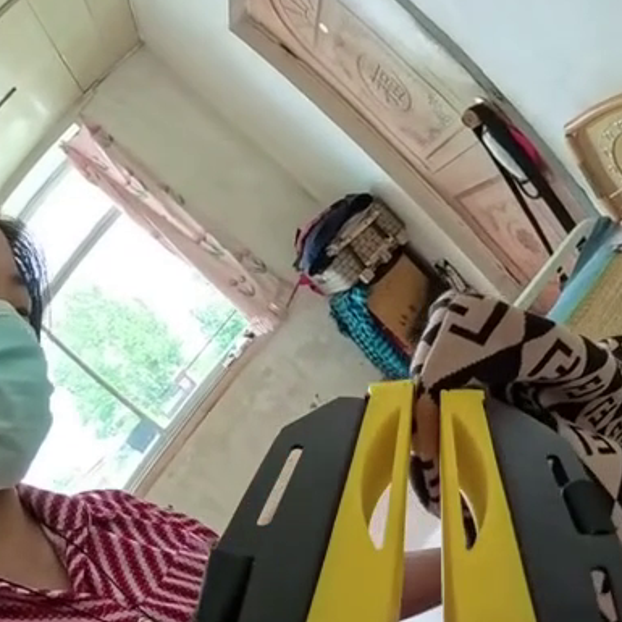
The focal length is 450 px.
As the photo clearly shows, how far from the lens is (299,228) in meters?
3.275

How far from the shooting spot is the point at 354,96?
2103mm

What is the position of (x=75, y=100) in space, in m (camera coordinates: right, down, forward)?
(-1.751, -1.548, 2.997)

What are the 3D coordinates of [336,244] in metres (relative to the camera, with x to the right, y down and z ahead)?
(0.131, -0.356, 2.444)

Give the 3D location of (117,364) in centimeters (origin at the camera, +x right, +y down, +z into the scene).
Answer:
(-152.6, 36.1, 342.7)

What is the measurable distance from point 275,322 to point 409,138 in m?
1.621

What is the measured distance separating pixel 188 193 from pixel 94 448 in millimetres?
2082

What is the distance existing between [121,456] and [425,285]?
269.3 centimetres

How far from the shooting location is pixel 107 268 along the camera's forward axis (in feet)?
11.129

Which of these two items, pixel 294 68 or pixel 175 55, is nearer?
pixel 294 68

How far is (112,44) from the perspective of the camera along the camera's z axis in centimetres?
284.7

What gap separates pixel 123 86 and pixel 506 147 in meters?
2.891

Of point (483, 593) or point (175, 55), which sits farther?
point (175, 55)

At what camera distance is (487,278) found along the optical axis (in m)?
2.315

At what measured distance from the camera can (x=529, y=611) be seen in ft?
0.173

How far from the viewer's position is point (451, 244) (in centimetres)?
234.3

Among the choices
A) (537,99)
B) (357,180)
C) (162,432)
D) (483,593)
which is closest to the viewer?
(483,593)

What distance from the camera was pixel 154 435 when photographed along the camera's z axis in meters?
3.461

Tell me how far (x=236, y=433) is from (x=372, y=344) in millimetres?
1222

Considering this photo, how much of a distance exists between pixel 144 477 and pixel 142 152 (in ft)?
7.718

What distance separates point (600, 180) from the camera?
1.139m

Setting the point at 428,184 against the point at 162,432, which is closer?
the point at 428,184

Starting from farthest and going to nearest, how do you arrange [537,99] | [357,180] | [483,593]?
[357,180] > [537,99] > [483,593]
